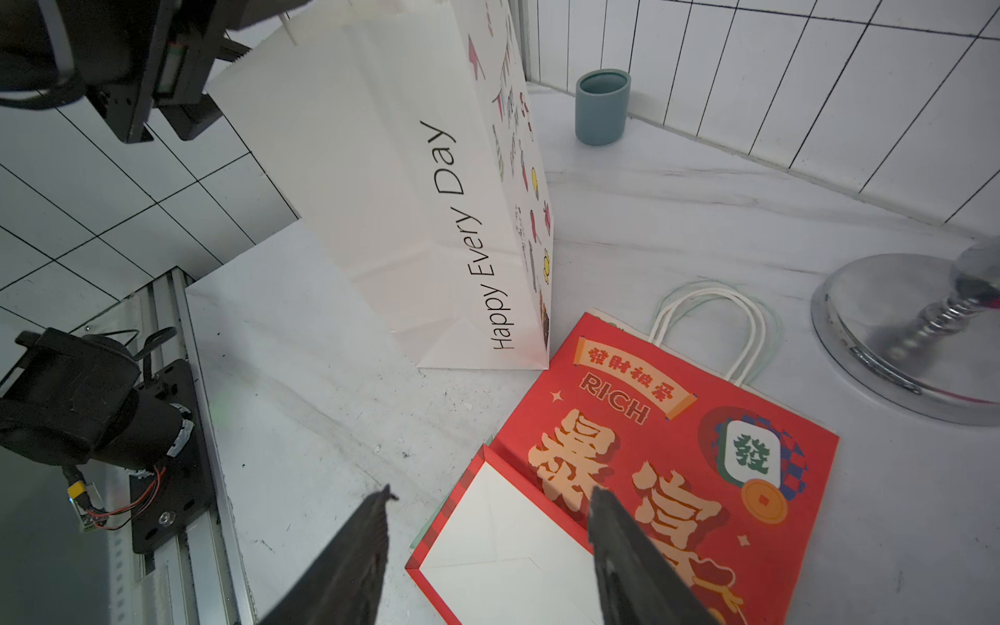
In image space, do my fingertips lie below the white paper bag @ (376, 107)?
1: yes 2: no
1: yes
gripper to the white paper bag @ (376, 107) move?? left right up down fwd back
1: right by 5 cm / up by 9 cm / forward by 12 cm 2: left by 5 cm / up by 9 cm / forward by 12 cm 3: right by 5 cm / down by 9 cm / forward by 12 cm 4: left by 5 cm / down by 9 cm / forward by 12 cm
2: left by 5 cm / up by 9 cm / forward by 12 cm
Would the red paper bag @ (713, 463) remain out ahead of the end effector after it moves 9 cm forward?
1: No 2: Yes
2: Yes
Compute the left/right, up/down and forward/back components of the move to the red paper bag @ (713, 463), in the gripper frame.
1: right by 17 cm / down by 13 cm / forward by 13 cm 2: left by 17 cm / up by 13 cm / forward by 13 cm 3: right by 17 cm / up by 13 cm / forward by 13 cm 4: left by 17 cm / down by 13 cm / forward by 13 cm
1: right by 17 cm / down by 13 cm / forward by 13 cm
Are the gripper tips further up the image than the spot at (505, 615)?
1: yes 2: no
1: yes
